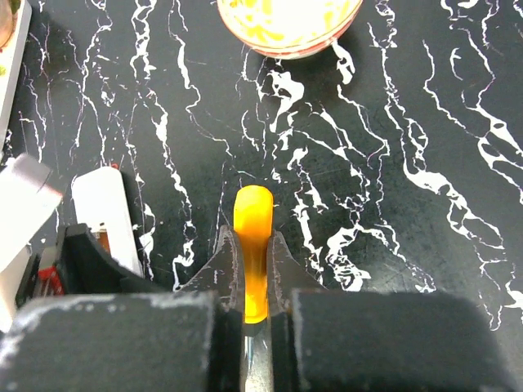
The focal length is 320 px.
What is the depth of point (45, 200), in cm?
13.4
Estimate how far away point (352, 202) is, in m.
0.26
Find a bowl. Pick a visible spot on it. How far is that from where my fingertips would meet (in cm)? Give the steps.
Where the fingertips would meet: at (260, 241), depth: about 14.9 cm
Bowl: at (282, 28), depth: about 27.6 cm
Forward = object depth - fingertip depth = 27.6 - 14.9 = 12.7 cm
Right of the fingertips: about 1.7 cm
Down from the fingertips: about -16.8 cm
Straight-line distance = sqrt(forward^2 + right^2 + down^2) = sqrt(12.7^2 + 1.7^2 + (-16.8)^2) = 21.1 cm
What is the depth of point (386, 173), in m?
0.25
